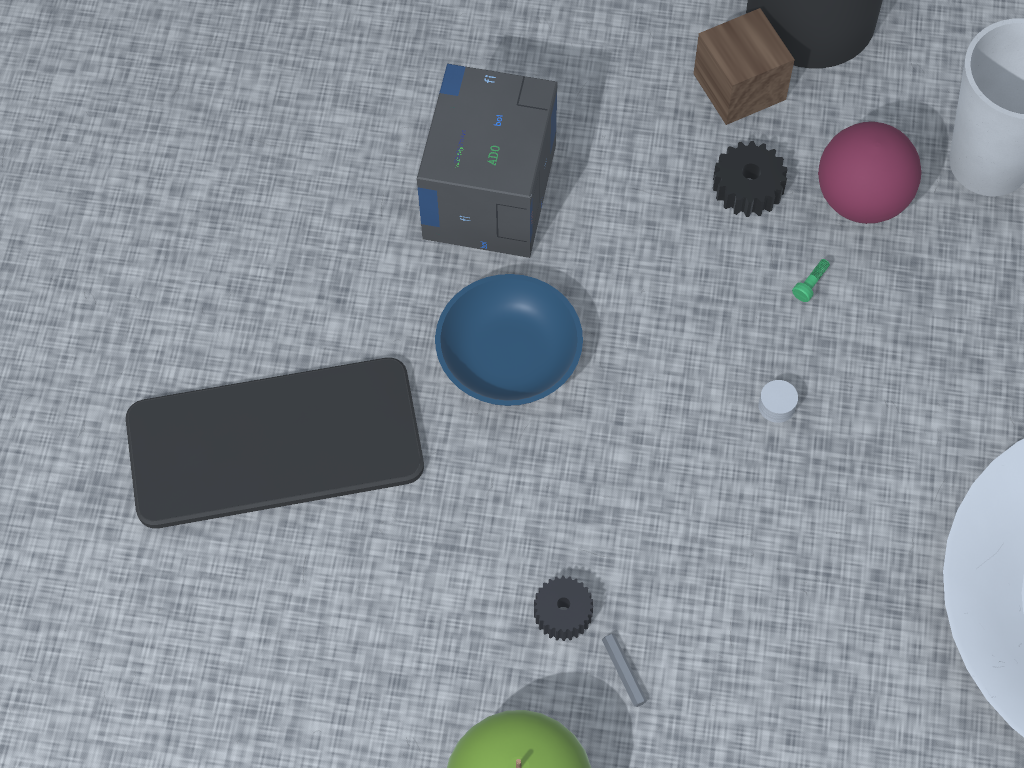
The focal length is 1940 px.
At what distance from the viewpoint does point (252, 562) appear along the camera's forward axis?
3.331 feet

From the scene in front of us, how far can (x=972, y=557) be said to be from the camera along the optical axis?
3.269 ft

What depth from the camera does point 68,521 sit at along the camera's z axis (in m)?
1.026

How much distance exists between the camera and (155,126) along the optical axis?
3.724 ft

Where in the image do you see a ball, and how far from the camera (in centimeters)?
(869, 172), 105.6 centimeters

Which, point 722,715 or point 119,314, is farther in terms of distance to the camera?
point 119,314

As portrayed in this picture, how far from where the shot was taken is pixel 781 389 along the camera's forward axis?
1043mm

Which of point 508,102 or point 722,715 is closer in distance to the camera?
point 722,715

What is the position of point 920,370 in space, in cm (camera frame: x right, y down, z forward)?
(22.4, -0.7, 106.1)

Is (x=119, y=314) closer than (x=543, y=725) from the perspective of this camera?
No

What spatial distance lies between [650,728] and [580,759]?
70 mm

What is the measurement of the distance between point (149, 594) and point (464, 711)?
0.176 meters

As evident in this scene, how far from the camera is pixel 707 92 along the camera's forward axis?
113.9cm

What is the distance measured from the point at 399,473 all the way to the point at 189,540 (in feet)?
0.381

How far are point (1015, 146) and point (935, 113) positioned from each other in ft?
0.303

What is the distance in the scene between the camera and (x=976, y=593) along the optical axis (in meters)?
0.989

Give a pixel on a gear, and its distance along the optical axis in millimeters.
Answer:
[568,599], 990 millimeters

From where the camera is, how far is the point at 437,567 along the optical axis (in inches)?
39.89

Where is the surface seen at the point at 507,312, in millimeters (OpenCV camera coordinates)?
(-2, -40, 1074)
